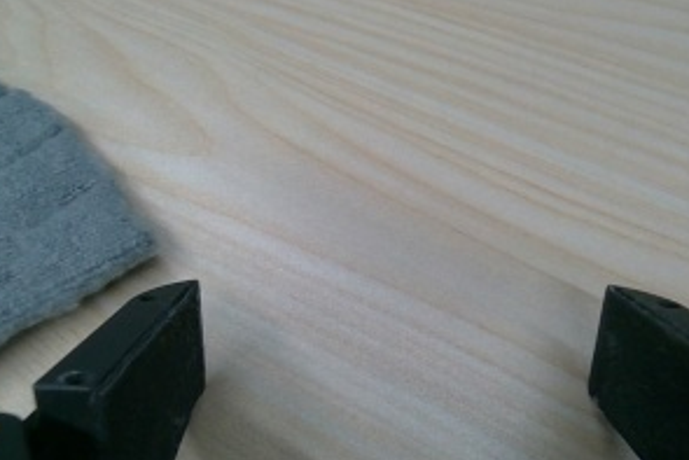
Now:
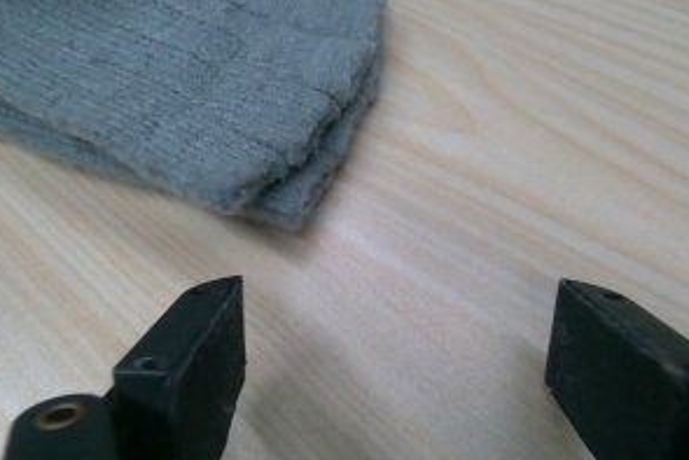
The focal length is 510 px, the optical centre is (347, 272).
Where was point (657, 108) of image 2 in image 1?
[401, 115]
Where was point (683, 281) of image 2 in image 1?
[411, 294]
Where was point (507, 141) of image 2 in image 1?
[246, 161]
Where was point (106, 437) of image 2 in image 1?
on the gripper
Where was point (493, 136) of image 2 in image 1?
[232, 157]
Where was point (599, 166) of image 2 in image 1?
[337, 180]
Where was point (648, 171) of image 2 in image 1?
[386, 181]
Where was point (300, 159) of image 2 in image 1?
moved
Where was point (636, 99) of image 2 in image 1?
[381, 107]
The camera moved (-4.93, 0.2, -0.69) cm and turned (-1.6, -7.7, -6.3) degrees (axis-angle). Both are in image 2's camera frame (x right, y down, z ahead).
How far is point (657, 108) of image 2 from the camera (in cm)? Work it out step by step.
Same point in image 1: (401, 115)
Lens distortion: small
Without the rotation = (401, 115) rotated by (1.6, 7.7, 6.3) degrees = (491, 106)
Disparity in x = 491 - 657 = -166 px
Pixels from centre = 491 - 347 = 144 px
Depth = (focal length × move right - pixels from centre × move ahead) / disparity = (510 × (-4.93) - 144 × (-0.69)) / (-166) = (-2514.3 - (-99.36)) / (-166) = -2414.94 / (-166) = 14.5 cm
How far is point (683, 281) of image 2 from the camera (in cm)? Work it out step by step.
Same point in image 1: (411, 294)
Lens distortion: small
Without the rotation = (411, 294) rotated by (1.6, 7.7, 6.3) degrees = (480, 291)
Disparity in x = 480 - 683 = -203 px
Pixels from centre = 480 - 347 = 133 px
Depth = (focal length × move right - pixels from centre × move ahead) / disparity = (510 × (-4.93) - 133 × (-0.69)) / (-203) = (-2514.3 - (-91.77)) / (-203) = -2422.53 / (-203) = 11.9 cm
